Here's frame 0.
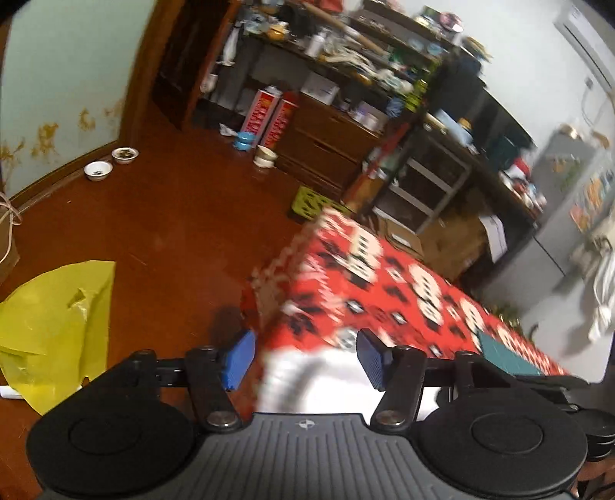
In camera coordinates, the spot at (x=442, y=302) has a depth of 17 inches.
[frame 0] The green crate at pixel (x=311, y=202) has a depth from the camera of 57 inches.
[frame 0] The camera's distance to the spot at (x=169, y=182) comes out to 44 inches.
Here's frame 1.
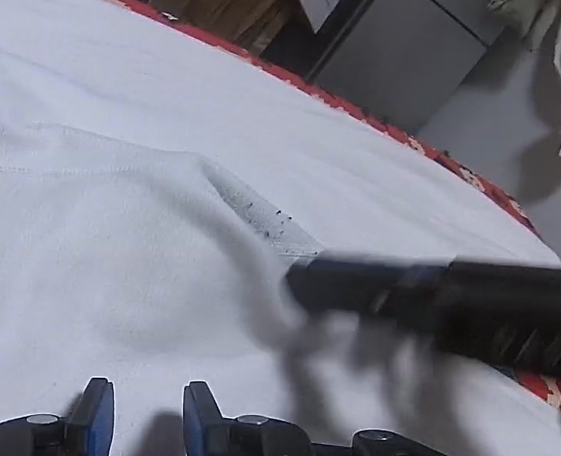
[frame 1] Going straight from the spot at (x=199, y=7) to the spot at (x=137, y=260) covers 64 inches.
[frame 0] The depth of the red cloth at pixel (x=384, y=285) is 15 inches.
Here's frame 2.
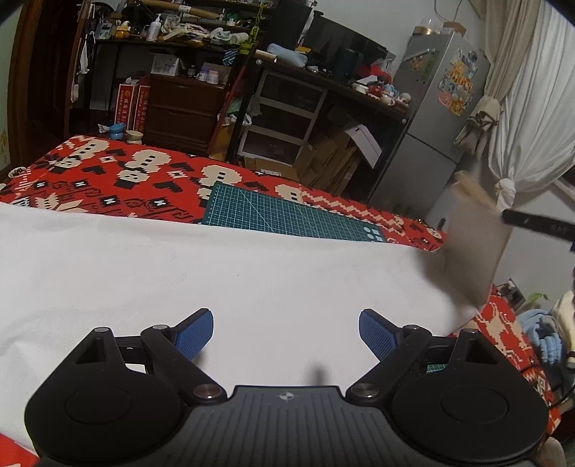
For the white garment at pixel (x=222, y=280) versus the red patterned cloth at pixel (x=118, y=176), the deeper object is the red patterned cloth.
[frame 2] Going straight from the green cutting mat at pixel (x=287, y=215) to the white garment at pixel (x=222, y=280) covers 7 inches.
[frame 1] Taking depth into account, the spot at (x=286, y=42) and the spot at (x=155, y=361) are 70 inches apart.
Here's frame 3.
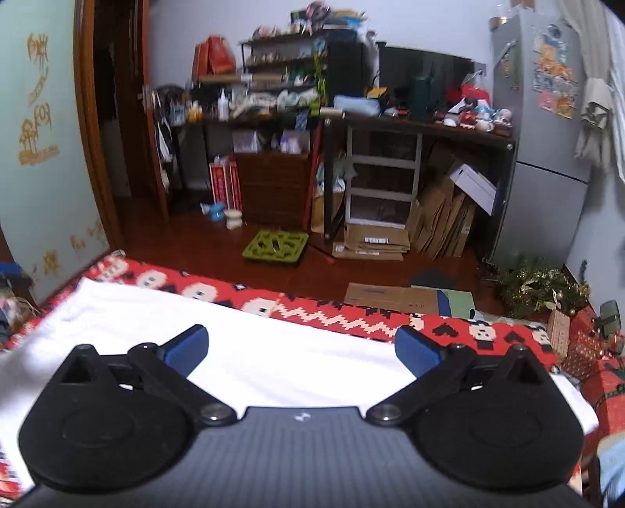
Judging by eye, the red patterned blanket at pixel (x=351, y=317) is 18 inches from the camera.
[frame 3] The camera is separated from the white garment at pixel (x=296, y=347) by 15 inches.
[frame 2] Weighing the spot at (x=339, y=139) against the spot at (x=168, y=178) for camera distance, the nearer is the spot at (x=168, y=178).
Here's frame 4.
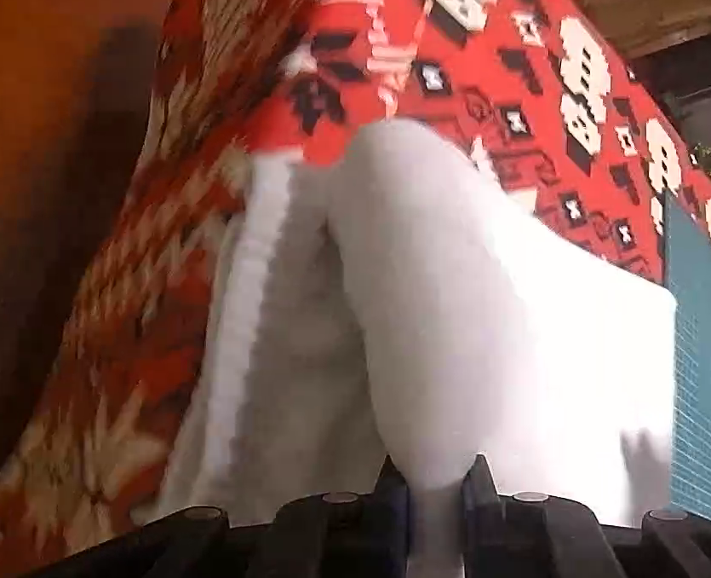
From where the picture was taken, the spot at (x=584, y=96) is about 16 inches away.
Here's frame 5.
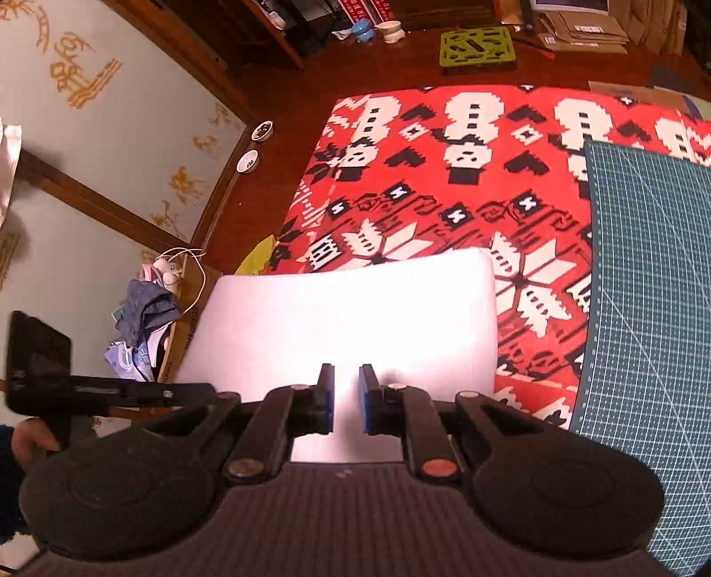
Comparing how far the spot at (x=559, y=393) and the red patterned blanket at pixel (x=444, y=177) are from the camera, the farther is the red patterned blanket at pixel (x=444, y=177).
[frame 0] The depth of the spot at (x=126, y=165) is 42 inches.
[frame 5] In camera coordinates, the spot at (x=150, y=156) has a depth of 43 inches.
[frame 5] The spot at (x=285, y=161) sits 50 inches from the camera.
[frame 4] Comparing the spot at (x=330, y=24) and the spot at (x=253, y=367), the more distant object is the spot at (x=330, y=24).
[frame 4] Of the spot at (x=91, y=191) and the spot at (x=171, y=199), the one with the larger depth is the spot at (x=91, y=191).
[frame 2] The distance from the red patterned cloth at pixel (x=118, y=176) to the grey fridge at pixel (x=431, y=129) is 69 inches.
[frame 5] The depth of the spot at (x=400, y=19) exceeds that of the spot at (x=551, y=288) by 40 inches.
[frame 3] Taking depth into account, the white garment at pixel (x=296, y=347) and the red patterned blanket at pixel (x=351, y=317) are 4 inches apart.
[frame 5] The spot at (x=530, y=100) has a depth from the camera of 12 inches.
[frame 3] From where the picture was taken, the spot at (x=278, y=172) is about 68 inches away.
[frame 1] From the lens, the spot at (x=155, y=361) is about 7 inches away.
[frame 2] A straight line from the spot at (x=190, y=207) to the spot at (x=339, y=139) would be 60 inches long.
